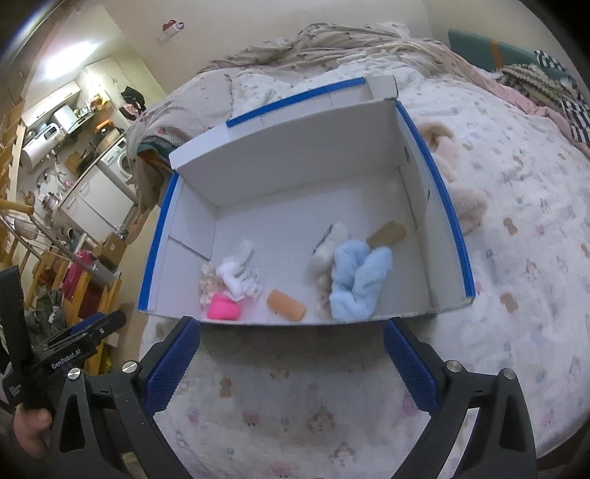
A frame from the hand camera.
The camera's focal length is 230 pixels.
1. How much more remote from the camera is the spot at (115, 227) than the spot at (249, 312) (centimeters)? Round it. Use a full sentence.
Along the optical axis, the spot at (115, 227) is offset behind the spot at (249, 312) by 170cm.
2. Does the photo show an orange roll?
yep
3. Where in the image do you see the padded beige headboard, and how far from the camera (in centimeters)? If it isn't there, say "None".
None
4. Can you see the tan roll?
yep
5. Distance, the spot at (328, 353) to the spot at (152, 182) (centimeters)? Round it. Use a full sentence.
The spot at (328, 353) and the spot at (152, 182) are 75cm apart.
